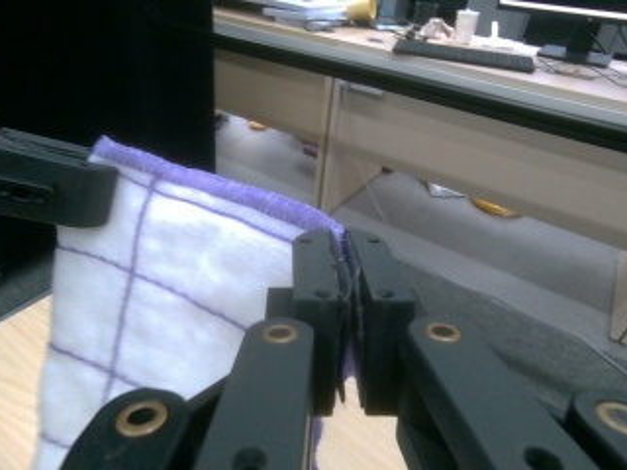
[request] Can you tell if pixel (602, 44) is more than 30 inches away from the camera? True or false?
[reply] true
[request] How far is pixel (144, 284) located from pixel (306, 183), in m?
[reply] 1.959 metres
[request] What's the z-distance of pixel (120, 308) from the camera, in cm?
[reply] 15.8 centimetres
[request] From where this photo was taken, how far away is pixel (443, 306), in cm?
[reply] 148.7 centimetres
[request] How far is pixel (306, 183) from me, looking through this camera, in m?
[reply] 2.094 metres
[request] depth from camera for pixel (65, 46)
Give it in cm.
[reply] 109.9 centimetres
